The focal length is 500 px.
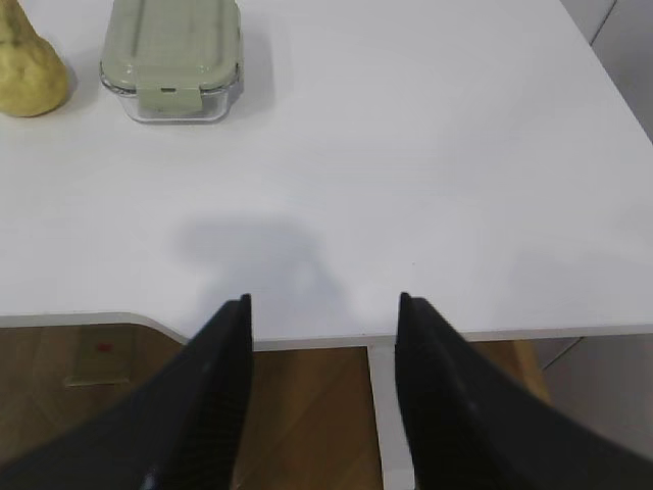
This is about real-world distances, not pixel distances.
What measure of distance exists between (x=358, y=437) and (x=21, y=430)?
2.223ft

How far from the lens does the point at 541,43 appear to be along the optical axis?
1.795 feet

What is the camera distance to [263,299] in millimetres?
339

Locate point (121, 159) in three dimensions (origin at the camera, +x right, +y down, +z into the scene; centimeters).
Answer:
(-16.4, -5.2, 39.8)

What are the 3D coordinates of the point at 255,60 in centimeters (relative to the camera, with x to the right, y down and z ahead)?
(-7.2, -16.1, 49.0)

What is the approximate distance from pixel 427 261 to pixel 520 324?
0.248 feet

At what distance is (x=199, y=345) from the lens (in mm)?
94

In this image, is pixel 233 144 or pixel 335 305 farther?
pixel 233 144

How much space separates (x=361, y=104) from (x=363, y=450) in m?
0.846

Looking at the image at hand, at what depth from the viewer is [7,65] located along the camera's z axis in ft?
1.215

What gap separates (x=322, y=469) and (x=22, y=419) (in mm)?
611

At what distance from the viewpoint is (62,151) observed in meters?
0.397

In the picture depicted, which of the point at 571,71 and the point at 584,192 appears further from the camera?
the point at 571,71

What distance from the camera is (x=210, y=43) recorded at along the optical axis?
15.84 inches

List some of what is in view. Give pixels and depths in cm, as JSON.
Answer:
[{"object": "lunch box", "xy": [171, 56], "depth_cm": 38.6}]

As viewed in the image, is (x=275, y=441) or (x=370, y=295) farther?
(x=275, y=441)

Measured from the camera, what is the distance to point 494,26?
22.03 inches

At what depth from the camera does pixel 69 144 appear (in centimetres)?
40.2
